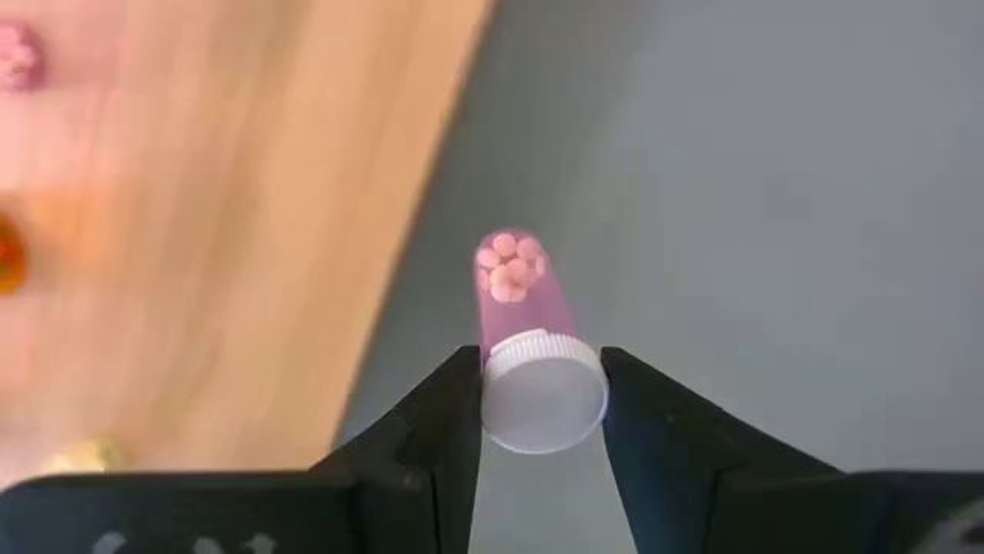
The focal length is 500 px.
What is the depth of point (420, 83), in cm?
16.3
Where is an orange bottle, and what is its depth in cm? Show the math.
Pixel: (11, 245)
Edge pixels: (13, 225), (13, 291)
Size in pixels = 291 − 225 = 66 px
True size ≈ 2.5 cm
Distance from the camera = focal length × true size / size in pixels = 500 × 2.5 / 66 = 18.9 cm
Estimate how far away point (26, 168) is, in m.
0.17
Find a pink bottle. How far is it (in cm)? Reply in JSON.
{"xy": [545, 391], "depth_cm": 9.7}
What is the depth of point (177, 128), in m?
0.17
